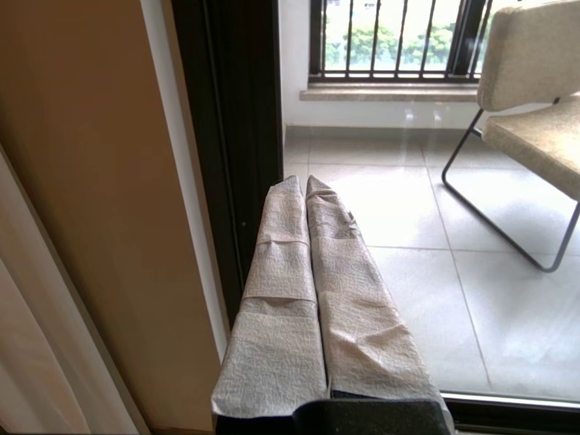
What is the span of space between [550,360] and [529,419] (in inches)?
10.36

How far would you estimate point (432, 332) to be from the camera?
1367mm

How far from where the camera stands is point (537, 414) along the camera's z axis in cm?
113.2

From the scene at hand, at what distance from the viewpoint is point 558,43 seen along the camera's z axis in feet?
5.34

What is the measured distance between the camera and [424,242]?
153.4 centimetres

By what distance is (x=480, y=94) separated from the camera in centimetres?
165.2

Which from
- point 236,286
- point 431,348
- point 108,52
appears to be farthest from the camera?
point 431,348

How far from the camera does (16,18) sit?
43.8 cm

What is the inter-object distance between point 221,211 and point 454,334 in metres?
1.00

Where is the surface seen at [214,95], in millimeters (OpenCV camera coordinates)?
(-100, -161, 563)

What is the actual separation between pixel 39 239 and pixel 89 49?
246 mm

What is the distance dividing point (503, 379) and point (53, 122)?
4.412 feet

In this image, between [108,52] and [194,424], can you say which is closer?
[108,52]

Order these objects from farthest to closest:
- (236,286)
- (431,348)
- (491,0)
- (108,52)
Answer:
(491,0) > (431,348) > (236,286) > (108,52)

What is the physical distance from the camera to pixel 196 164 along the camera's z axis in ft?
2.03

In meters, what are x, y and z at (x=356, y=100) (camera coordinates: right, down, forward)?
(0.327, -0.567, 2.097)

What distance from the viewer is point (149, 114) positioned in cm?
48.9

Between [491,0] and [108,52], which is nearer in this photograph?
[108,52]

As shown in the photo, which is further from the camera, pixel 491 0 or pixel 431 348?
pixel 491 0

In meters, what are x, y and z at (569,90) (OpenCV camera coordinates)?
(1.132, -0.514, 1.772)

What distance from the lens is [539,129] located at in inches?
63.37

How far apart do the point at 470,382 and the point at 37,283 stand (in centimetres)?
119.7

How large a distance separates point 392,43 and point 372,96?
25.8cm
